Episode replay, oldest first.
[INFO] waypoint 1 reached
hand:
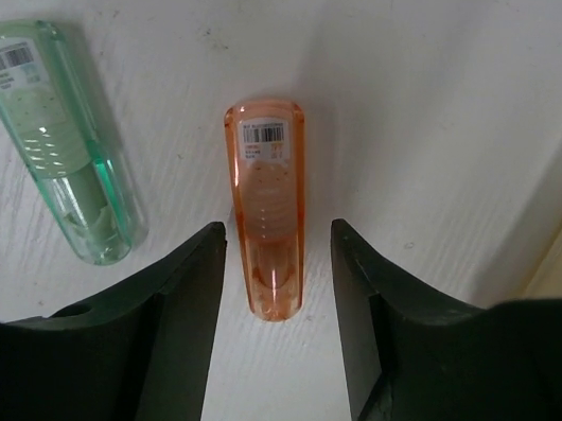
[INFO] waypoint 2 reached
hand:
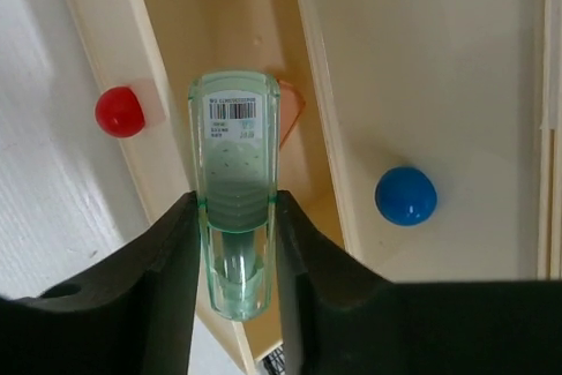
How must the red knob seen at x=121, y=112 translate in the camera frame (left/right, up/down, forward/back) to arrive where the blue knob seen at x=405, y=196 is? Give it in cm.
9 centimeters right; 3 centimeters down; 2 centimeters back

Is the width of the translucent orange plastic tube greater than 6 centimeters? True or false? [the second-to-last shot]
False

